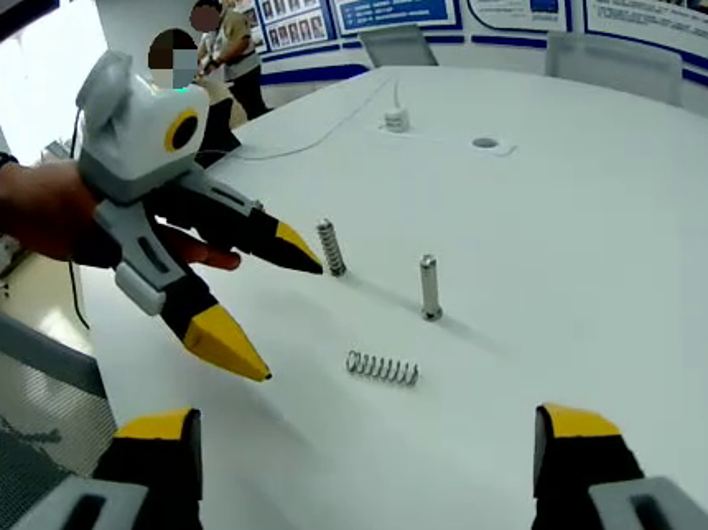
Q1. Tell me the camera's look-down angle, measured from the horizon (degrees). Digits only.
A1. 40

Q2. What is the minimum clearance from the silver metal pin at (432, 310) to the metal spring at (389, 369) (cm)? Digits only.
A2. 4.4

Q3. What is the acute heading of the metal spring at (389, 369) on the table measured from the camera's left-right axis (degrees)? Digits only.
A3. 22

